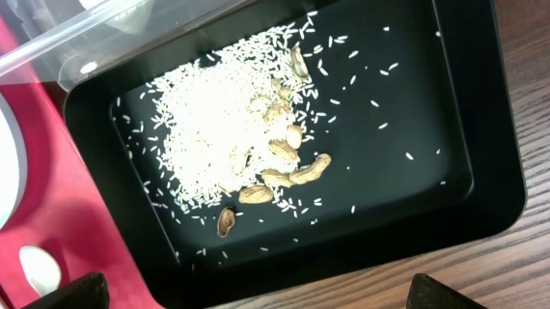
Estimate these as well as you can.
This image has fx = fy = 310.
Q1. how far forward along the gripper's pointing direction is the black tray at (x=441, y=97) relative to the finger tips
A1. 0.148 m

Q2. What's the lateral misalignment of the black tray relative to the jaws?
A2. 0.127 m right

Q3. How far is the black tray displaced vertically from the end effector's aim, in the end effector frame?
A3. 0.029 m up

